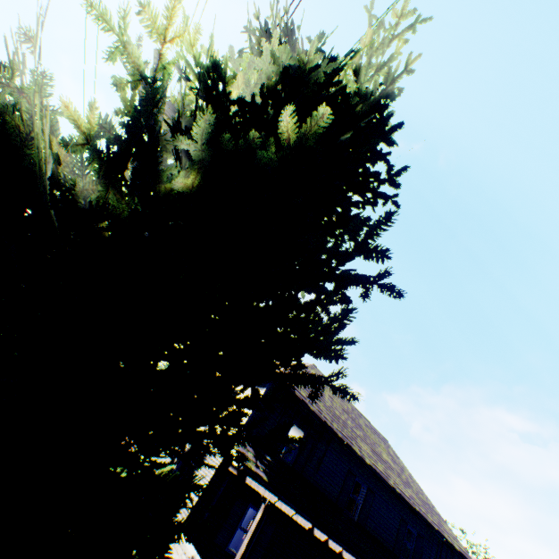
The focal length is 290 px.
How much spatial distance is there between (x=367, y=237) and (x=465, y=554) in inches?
1056

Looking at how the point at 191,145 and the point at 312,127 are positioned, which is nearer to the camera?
the point at 191,145

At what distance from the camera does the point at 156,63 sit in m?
1.48

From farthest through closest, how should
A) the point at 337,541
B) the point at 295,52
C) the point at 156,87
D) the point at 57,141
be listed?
the point at 337,541, the point at 295,52, the point at 156,87, the point at 57,141

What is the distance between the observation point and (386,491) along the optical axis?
15432mm

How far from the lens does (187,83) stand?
7.82 feet

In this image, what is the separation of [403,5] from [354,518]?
18425 millimetres

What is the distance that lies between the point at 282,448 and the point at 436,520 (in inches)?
440

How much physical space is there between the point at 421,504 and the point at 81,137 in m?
24.4

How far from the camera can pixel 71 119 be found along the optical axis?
1.30m

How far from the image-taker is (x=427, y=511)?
17.8 metres

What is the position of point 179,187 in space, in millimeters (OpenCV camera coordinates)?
(-490, -451, 1403)

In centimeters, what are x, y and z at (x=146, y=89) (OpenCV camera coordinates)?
(-67, -96, 145)

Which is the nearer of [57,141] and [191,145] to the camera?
[191,145]

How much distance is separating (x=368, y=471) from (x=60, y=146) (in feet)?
60.0

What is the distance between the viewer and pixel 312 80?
78.7 inches

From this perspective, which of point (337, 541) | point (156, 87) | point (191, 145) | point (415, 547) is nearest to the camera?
point (191, 145)

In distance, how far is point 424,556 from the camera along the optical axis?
16040mm

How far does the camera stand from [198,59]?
220 centimetres

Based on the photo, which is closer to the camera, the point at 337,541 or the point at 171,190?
the point at 171,190

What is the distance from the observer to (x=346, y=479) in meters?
14.1

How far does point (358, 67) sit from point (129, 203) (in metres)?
2.76

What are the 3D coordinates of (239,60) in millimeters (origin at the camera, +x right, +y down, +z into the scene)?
(-304, -1686, 2208)
